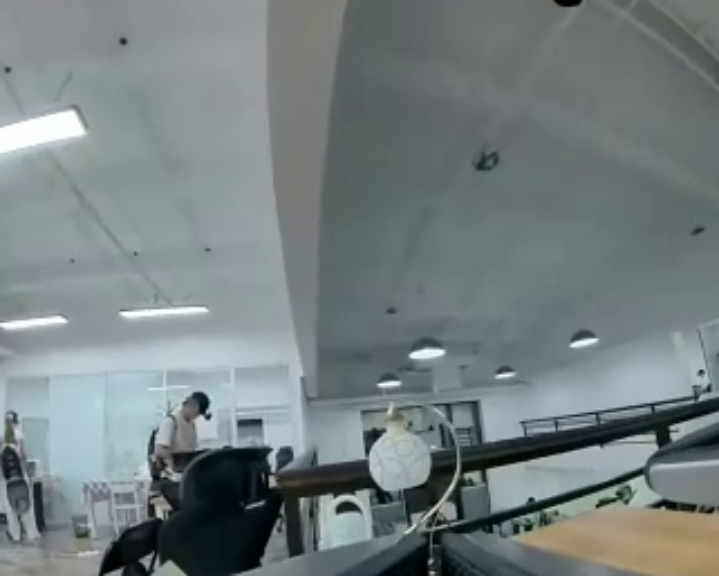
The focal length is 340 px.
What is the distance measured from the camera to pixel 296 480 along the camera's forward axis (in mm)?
812

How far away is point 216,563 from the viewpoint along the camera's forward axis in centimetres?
71.6

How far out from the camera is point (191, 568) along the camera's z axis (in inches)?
26.27

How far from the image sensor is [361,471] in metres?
0.829

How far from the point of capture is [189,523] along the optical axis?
709 mm

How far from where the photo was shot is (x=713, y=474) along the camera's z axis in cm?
9.2
